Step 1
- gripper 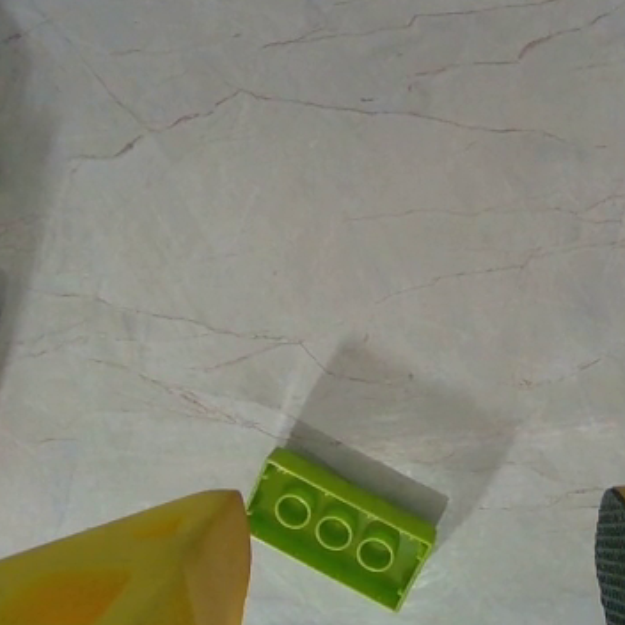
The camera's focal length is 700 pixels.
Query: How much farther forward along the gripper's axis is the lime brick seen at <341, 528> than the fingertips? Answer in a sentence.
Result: In the gripper's forward direction, the gap from the tips to the lime brick seen at <341, 528> measures 11.1 cm.
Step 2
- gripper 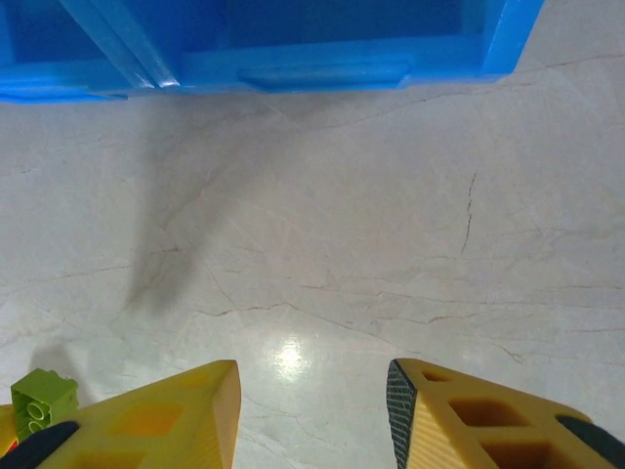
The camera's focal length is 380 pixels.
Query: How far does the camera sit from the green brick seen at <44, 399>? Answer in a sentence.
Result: The camera is separated from the green brick seen at <44, 399> by 23.7 cm.
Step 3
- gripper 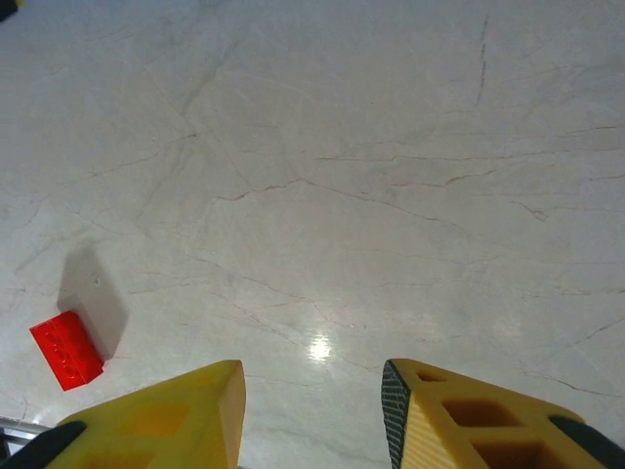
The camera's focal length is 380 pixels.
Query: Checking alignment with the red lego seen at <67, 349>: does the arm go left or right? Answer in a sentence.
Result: The lateral correction needed for the red lego seen at <67, 349> is to the left.
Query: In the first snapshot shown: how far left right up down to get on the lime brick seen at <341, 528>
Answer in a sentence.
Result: Getting the TCP in line with the lime brick seen at <341, 528> takes 2.7 cm to the left and 12.0 cm down.
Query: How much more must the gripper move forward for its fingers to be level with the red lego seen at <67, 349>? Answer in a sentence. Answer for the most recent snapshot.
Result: Counting only the direction the gripper points, the red lego seen at <67, 349> is ahead of the jaw tips by 18.1 cm.
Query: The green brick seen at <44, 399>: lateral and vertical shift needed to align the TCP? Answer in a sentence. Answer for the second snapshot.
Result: Lining the jaws up with the green brick seen at <44, 399> requires a translation of 16.7 cm to the left and 12.4 cm down.
